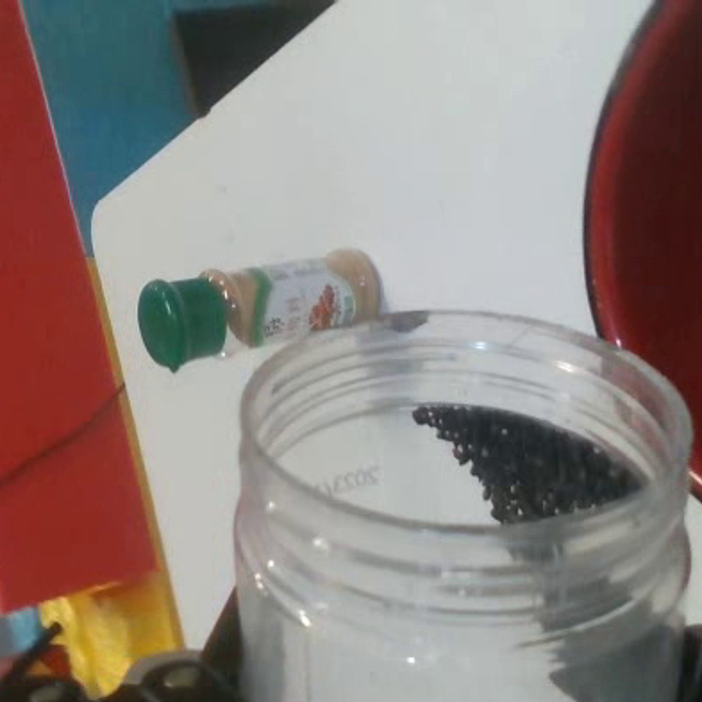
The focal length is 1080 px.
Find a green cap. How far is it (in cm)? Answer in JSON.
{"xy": [183, 317], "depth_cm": 42.2}
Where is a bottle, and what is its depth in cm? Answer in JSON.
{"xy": [267, 304], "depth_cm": 43.9}
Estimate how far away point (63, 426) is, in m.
0.955
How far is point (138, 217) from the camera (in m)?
0.656
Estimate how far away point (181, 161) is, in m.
0.595
